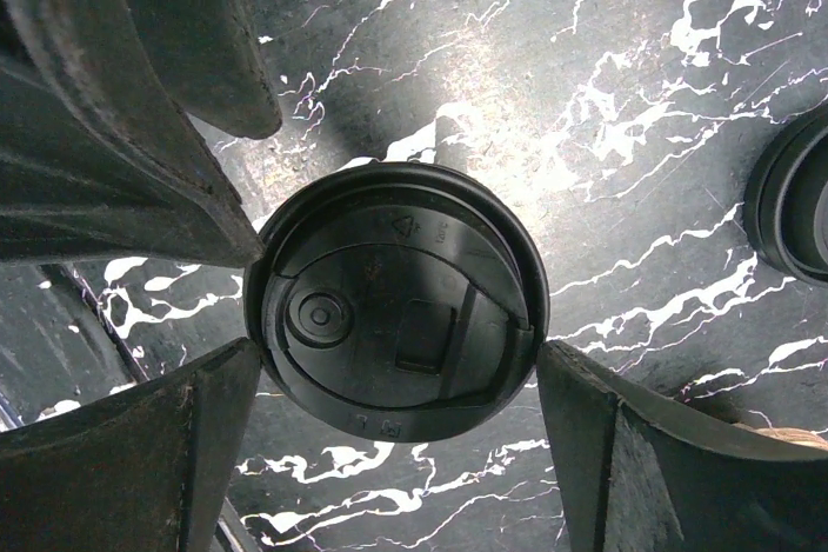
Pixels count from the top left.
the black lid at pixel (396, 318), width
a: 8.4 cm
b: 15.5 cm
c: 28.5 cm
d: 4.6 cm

a

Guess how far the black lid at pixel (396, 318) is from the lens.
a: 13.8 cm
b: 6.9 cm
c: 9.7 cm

a

